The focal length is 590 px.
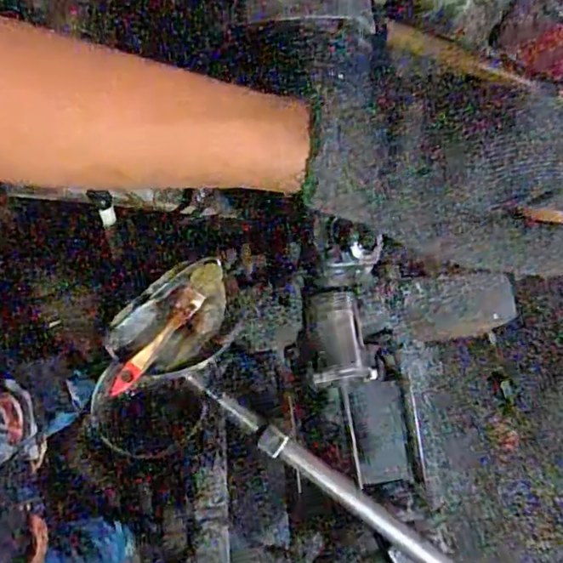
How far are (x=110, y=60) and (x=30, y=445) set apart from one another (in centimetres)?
34.4

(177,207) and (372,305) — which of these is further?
(177,207)

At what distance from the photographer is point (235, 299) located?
66.0cm

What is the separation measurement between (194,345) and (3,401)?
0.689 ft

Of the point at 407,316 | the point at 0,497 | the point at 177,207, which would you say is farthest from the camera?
the point at 177,207

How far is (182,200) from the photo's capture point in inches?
31.08

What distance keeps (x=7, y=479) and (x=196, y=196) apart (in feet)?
1.432

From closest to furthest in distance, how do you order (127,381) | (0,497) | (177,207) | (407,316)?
(0,497), (127,381), (407,316), (177,207)

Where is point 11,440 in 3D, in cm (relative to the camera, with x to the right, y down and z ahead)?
(-21.2, 12.5, 46.1)

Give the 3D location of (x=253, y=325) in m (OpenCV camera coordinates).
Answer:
(-0.032, 0.048, 0.651)

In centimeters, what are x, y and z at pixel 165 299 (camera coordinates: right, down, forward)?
(-12.9, 2.0, 65.5)

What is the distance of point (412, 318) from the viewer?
67.9cm

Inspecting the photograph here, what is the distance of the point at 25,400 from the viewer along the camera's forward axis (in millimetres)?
511

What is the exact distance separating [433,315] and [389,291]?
6.1 cm

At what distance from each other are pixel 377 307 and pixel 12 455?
0.391 m

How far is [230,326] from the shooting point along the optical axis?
640mm

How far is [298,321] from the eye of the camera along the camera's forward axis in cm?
66.3

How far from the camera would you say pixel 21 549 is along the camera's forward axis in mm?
449

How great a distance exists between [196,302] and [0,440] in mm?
257

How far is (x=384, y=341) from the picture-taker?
682 millimetres

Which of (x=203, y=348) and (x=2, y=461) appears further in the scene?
(x=203, y=348)

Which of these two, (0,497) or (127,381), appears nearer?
(0,497)

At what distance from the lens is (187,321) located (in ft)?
2.127
